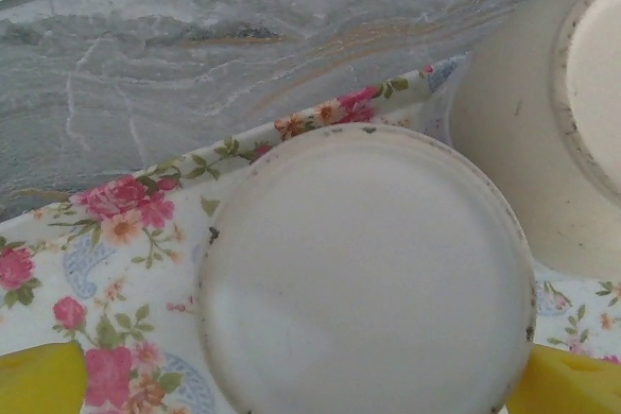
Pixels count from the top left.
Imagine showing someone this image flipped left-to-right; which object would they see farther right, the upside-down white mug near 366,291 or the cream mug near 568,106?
The upside-down white mug.

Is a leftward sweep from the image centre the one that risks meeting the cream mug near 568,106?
No.

